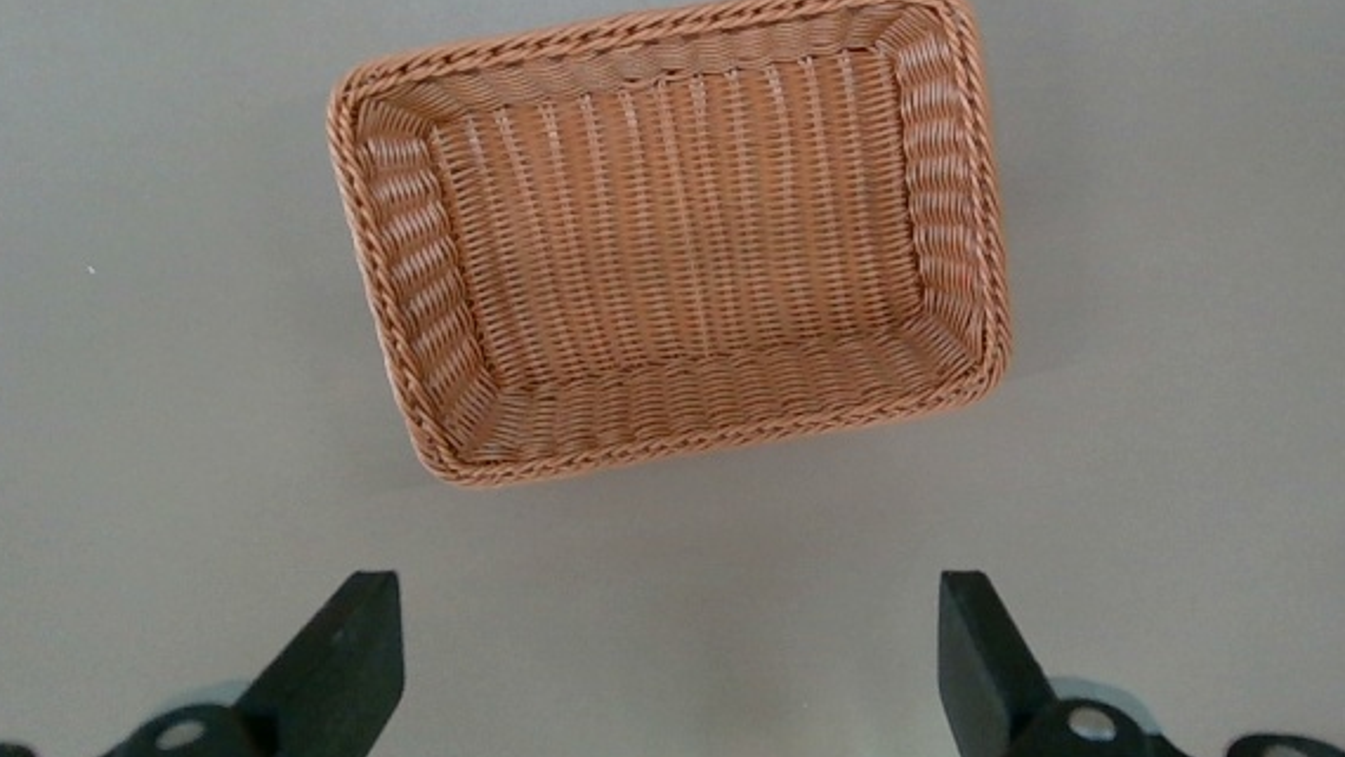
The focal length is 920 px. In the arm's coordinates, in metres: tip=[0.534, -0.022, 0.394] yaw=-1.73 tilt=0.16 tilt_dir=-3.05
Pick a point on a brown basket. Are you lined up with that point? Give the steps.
Brown basket: at (687, 229)
Where the gripper would land: (684, 190)
Gap right in the image ≈ 0.002 m
Gap up in the image ≈ -0.024 m
Image right, in the arm's axes = (cos(yaw), sin(yaw)) = (cos(-1.73), sin(-1.73)) = (-0.159, -0.987)
Image up, in the arm's axes = (-sin(yaw), cos(yaw)) = (0.987, -0.159)
Move = gap right × image right + gap up × image up = 0.002 × (-0.159, -0.987) + (-0.024) × (0.987, -0.159) = (-0.024, 0.002) m
Goal = tip + move = (0.534, -0.022) + (-0.024, 0.002) = (0.510, -0.020) m
Distance to move = √((-0.024)² + 0.002²) = 0.024 m
Lined up (within 0.02 m)? 0.024 ≥ 0.02, so no
